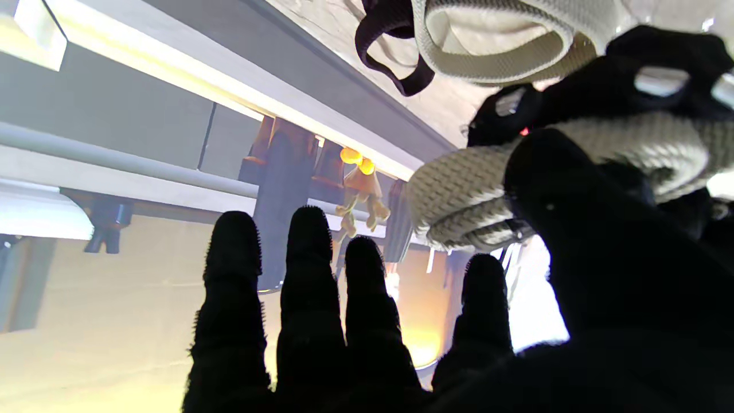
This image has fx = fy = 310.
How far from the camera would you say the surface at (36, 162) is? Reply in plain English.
That's 27.4 cm.

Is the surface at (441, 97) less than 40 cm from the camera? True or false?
False

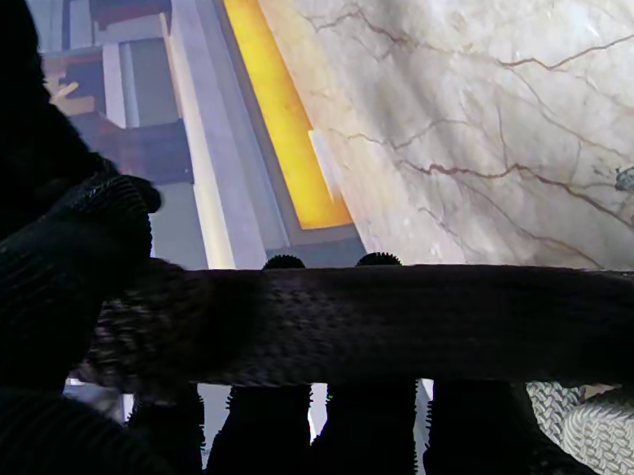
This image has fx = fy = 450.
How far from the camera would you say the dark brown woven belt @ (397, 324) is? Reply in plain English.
That's 9.2 cm.

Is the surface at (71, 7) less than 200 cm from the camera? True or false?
True

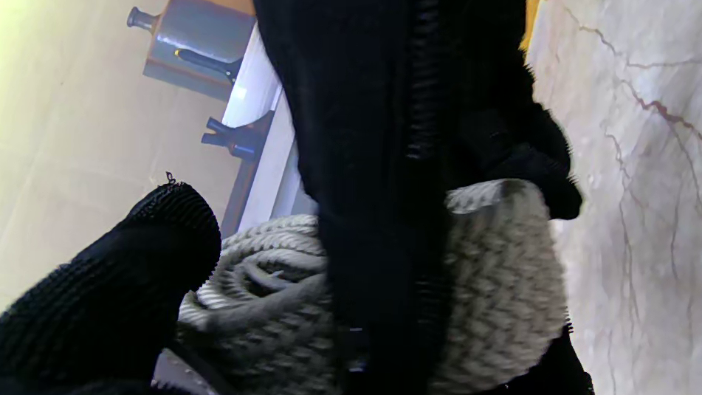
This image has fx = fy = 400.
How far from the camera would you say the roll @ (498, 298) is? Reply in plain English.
That's 7.8 cm.

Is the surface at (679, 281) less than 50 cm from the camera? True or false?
True

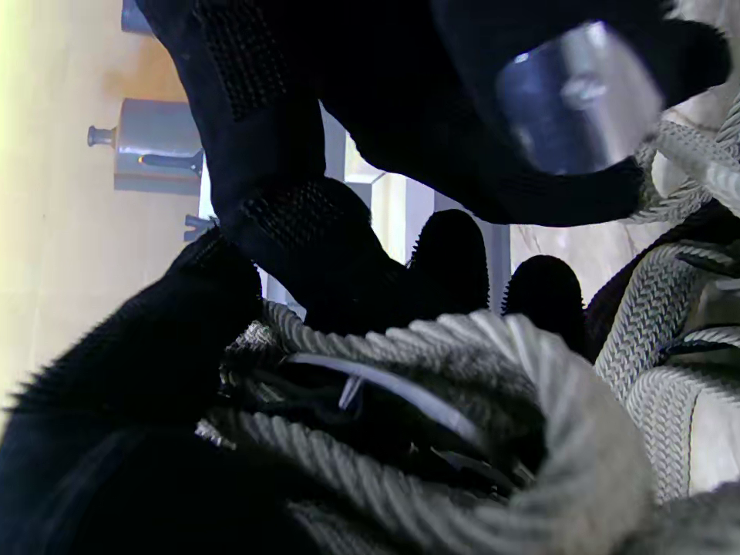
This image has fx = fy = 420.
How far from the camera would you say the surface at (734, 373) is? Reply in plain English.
That's 16.5 cm.

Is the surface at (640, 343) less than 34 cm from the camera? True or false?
True

